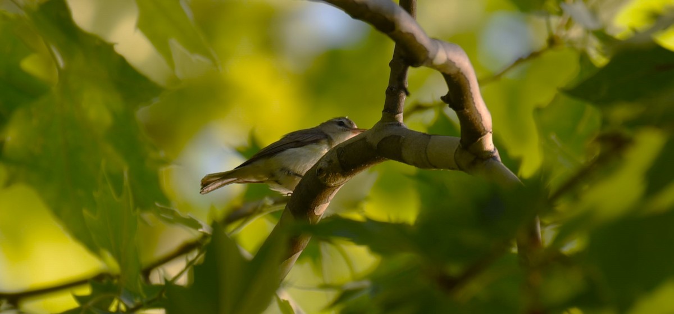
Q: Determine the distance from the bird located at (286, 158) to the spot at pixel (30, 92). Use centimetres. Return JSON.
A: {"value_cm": 20.6}
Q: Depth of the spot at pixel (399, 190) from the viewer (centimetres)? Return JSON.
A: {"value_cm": 61.8}
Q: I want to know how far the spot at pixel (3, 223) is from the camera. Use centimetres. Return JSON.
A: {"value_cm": 62.7}
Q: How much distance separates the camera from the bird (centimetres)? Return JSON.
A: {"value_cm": 66.4}
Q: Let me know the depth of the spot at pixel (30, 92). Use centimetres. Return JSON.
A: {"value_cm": 50.3}
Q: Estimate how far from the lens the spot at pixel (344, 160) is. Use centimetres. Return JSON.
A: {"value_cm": 41.7}
